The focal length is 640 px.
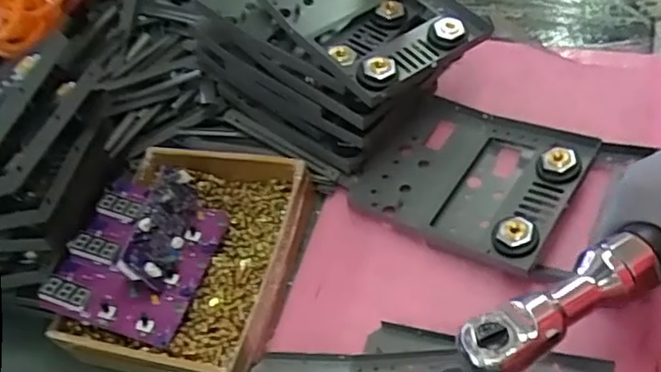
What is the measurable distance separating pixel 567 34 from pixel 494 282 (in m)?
0.318

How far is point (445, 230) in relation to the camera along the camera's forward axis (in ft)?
1.866

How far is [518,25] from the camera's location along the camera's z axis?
72.8cm

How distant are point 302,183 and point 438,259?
141 mm

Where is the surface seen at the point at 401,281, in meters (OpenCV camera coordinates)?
(0.063, 0.084, 0.569)

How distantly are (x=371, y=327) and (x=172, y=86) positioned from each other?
0.359 metres

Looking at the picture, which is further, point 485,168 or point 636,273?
point 485,168

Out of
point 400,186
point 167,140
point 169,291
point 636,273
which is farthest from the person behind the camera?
point 167,140

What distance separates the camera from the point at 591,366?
0.463 m

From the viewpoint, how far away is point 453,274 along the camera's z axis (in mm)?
556

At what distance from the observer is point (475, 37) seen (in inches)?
23.12

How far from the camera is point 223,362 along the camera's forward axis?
50.0 cm

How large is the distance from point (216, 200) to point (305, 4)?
21.3 cm

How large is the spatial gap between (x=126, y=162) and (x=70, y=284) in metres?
0.178

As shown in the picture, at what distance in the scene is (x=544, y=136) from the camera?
59.1 centimetres

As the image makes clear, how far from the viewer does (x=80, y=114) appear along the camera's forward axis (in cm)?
56.6

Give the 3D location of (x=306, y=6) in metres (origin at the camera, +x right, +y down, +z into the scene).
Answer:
(-0.024, -0.175, 0.628)

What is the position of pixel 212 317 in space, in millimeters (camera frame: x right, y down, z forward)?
(-98, 110, 538)

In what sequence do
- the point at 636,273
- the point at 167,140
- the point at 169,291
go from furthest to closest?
the point at 167,140 → the point at 169,291 → the point at 636,273

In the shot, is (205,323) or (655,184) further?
(205,323)

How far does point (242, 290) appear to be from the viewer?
1.796 feet

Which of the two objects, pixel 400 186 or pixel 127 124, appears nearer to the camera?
pixel 400 186

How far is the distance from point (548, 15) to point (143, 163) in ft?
1.556
